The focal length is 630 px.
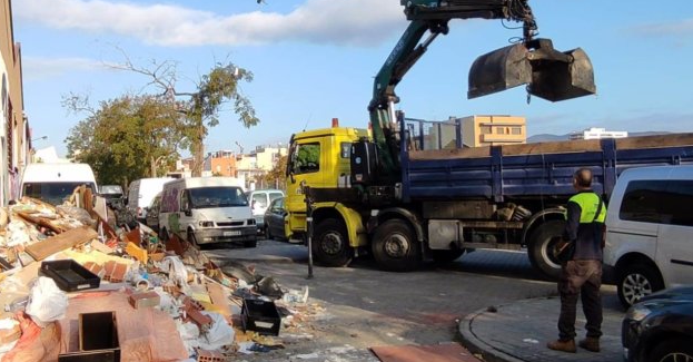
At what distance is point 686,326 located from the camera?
14.9 feet

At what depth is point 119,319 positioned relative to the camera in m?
6.02

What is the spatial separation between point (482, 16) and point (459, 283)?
4.98m

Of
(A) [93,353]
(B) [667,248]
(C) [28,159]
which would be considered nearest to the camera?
(A) [93,353]

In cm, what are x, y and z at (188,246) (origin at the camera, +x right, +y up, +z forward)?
(-287, -119, 1151)

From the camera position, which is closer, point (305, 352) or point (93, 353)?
point (93, 353)

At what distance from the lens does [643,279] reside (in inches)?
313

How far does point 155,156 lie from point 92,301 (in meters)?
34.6

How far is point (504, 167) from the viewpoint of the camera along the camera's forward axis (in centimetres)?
1100

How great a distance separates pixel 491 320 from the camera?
793 centimetres

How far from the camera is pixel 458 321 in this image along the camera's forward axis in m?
8.13

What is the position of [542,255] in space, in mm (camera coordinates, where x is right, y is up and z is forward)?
(3314, -1261, 10609)

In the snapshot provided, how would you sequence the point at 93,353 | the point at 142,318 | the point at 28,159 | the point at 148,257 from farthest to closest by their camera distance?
the point at 28,159, the point at 148,257, the point at 142,318, the point at 93,353

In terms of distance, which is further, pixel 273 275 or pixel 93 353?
pixel 273 275

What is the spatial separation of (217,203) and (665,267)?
13816mm

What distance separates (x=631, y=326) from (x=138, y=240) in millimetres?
8795

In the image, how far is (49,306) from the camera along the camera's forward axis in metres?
6.13

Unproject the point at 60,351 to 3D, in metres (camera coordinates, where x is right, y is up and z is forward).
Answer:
(-2.53, -1.51, 5.63)

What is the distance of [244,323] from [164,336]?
5.35ft

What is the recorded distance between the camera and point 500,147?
11.1 meters

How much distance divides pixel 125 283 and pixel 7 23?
1552 centimetres

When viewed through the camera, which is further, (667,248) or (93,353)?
(667,248)

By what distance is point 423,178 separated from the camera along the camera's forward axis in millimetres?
12109
